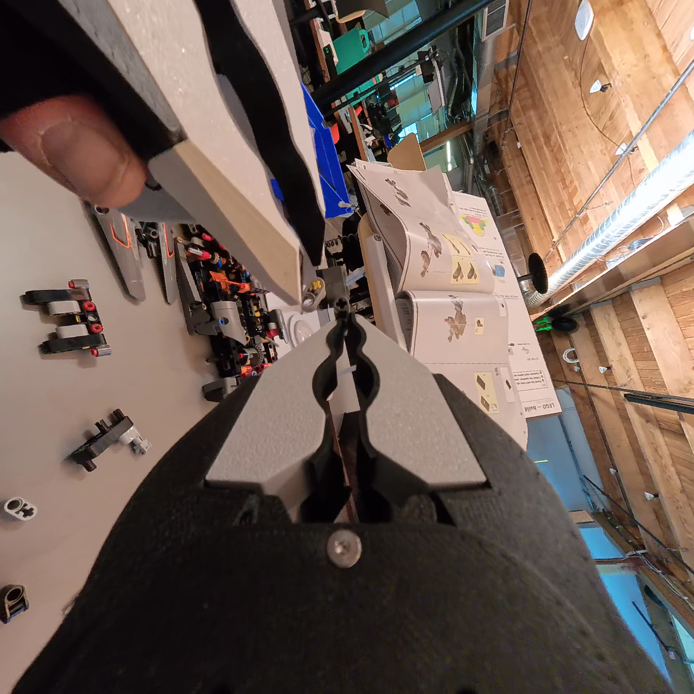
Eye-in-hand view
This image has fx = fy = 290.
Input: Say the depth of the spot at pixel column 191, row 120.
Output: It's about 7 cm away.
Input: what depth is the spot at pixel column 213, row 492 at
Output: Depth: 6 cm.
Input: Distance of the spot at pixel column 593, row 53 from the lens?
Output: 344 cm, roughly.
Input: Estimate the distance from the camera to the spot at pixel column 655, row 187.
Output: Roughly 217 cm from the viewpoint.
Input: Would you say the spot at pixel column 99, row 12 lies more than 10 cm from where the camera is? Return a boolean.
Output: false
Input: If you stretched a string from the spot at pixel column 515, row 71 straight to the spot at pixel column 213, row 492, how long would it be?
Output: Just about 741 cm.
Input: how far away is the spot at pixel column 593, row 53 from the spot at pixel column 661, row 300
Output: approx 304 cm
